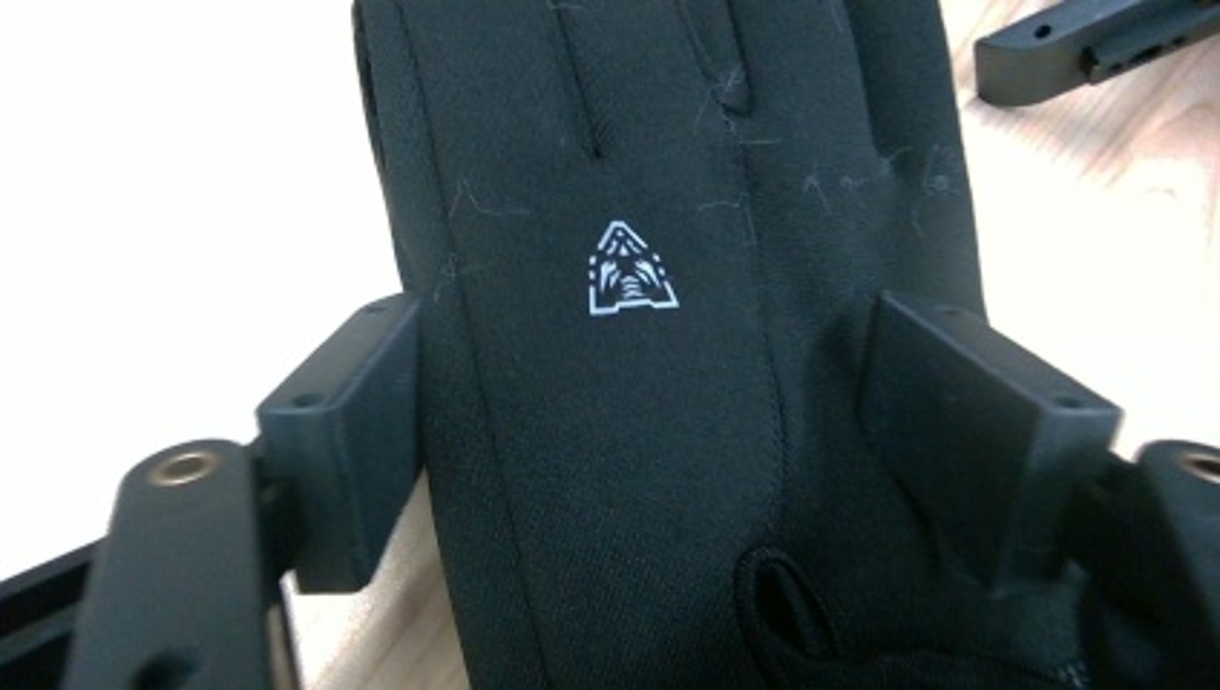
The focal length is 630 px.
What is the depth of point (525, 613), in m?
0.082
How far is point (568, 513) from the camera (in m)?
0.085
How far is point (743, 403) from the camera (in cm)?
9.3
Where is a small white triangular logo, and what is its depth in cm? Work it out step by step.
Location: (628, 265)
Opposite edges: (588, 268), (666, 268)
Size in the image = 666 - 588 = 78 px
True size ≈ 1.2 cm
Depth = focal length × true size / size in the image = 630 × 1.2 / 78 = 9.7 cm
